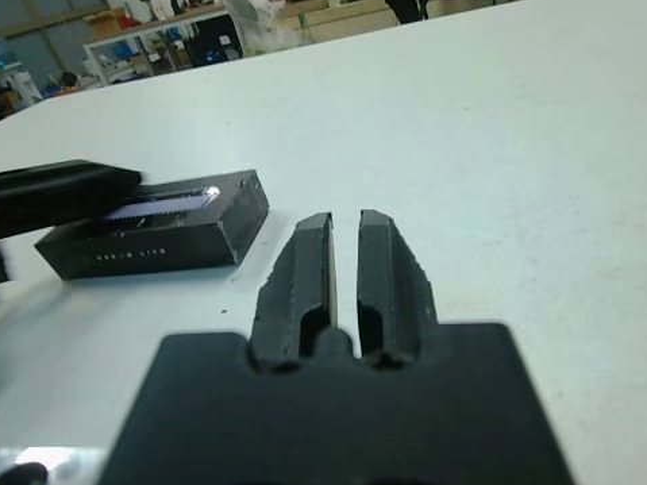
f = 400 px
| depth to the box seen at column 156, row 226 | 217mm |
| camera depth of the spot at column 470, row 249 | 181mm |
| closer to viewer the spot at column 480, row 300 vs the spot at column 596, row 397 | the spot at column 596, row 397 |
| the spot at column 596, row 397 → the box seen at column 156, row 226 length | 206mm |
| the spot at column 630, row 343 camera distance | 127mm |
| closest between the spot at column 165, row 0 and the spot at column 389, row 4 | the spot at column 389, row 4 |
